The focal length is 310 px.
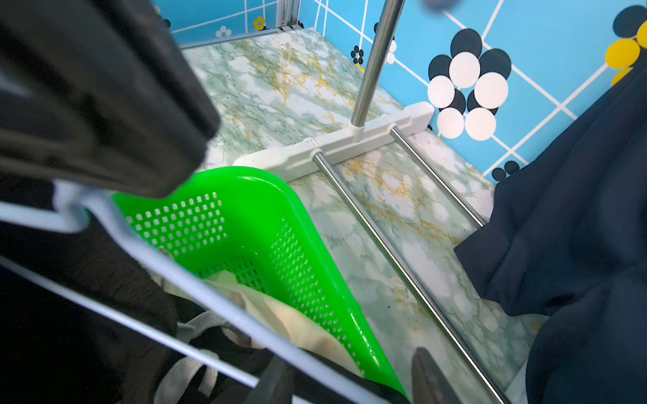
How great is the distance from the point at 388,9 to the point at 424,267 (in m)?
0.31

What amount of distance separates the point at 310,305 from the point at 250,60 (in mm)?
506

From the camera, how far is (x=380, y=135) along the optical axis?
0.52 metres

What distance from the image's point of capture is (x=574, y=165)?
324 mm

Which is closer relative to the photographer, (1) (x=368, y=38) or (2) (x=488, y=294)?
(2) (x=488, y=294)

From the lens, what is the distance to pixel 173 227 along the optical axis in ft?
1.06

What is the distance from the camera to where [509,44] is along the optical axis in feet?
1.42

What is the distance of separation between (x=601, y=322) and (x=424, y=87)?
451 millimetres

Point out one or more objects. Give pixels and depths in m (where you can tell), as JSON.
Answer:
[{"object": "hanger", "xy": [221, 300]}, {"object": "basket", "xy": [268, 228], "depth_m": 0.336}]

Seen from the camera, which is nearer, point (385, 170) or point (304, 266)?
point (304, 266)

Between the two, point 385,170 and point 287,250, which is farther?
point 385,170

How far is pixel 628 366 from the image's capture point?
19.1 centimetres

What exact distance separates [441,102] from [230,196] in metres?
0.42

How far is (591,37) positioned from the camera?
363mm

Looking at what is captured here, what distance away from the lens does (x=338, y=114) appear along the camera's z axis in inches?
22.83

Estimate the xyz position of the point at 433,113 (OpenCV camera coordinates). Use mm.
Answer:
(216, -161, 574)

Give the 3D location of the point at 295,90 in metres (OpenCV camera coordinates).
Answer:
(-0.051, -0.205, 0.593)

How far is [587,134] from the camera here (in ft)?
1.07
